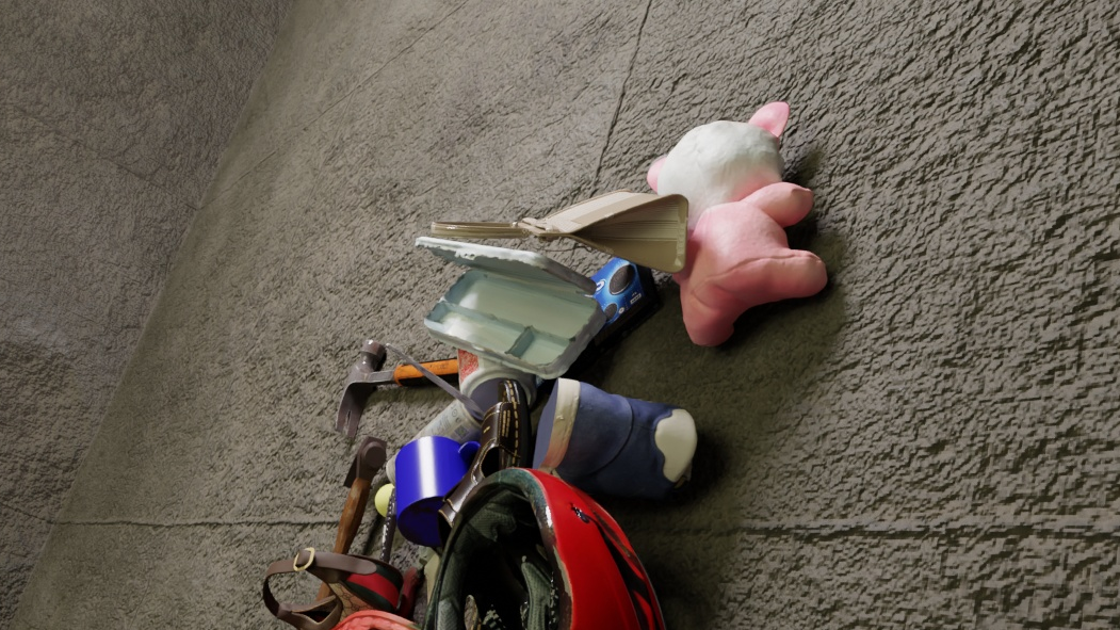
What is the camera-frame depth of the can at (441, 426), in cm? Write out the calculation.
Edges: (388, 482), (469, 413)
True size parallel to the image plane ≈ 11.6 cm
Size in the image = √((469 − 388)² + (482 − 413)²) = 106 px
Focal length ≈ 980 px
Distance = focal length × true size / size in the image = 980 × 11.6 / 106 = 107.2 cm
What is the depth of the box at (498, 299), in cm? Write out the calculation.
Edges: (415, 245), (601, 309)
True size parallel to the image plane ≈ 19.1 cm
Size in the image = √((601 − 415)² + (309 − 245)²) = 197 px
Distance = focal length × true size / size in the image = 980 × 19.1 / 197 = 95.0 cm
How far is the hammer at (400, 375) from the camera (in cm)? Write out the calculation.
Edges: (334, 429), (456, 360)
True size parallel to the image plane ≈ 17.5 cm
Size in the image = √((456 − 334)² + (429 − 360)²) = 140 px
Distance = focal length × true size / size in the image = 980 × 17.5 / 140 = 122.5 cm
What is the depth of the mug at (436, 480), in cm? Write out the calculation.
Edges: (444, 436), (405, 538)
True size parallel to the image plane ≈ 11.2 cm
Size in the image = √((444 − 405)² + (538 − 436)²) = 109 px
Distance = focal length × true size / size in the image = 980 × 11.2 / 109 = 100.7 cm
